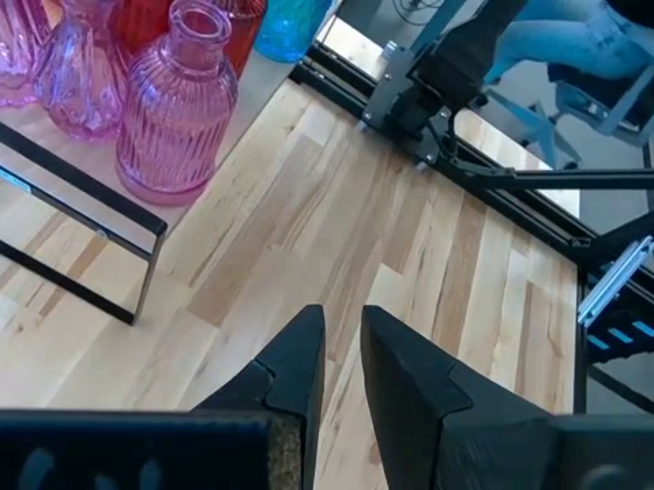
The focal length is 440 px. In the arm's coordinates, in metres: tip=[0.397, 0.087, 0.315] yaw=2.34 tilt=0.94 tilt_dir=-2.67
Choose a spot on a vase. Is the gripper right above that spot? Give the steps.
Vase: pixel (183, 94)
Where the gripper would land: (178, 453)
Gap right in the picture ~ -0.050 m
Gap up in the picture ~ 0.148 m
Picture right, in the arm's axes = (cos(yaw), sin(yaw)) = (cos(2.34), sin(2.34)) = (-0.696, 0.718)
Picture up, in the arm's axes = (-sin(yaw), cos(yaw)) = (-0.718, -0.696)
Move = gap right * picture right + gap up * picture up = -0.050 * (-0.696, 0.718) + 0.148 * (-0.718, -0.696) = (-0.071, -0.139) m
New position = tip + move = (0.397, 0.087) + (-0.071, -0.139) = (0.326, -0.052) m
Distance to move = sqrt((-0.071)**2 + (-0.139)**2) = 0.156 m
Lined up (within 0.02 m)? 0.156 >= 0.02, so no
